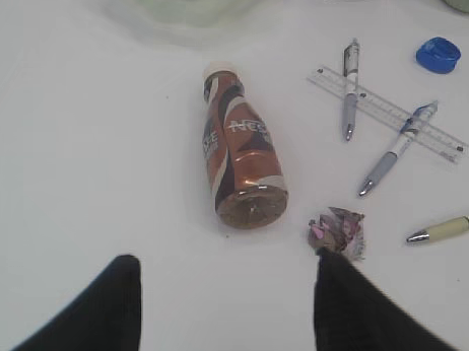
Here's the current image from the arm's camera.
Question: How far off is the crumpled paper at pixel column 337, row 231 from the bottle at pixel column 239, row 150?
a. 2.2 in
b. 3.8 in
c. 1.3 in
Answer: b

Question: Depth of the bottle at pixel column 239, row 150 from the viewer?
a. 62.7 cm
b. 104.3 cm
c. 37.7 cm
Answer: c

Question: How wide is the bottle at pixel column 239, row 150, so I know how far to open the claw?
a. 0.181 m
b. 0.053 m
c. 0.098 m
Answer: b

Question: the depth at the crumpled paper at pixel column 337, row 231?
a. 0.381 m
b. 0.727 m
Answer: a

